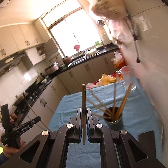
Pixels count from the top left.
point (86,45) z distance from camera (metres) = 1.85
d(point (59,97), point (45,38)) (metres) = 1.67
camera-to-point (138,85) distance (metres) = 0.45
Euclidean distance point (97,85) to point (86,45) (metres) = 1.31
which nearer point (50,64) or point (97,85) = point (97,85)
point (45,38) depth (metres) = 1.76
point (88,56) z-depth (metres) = 1.56
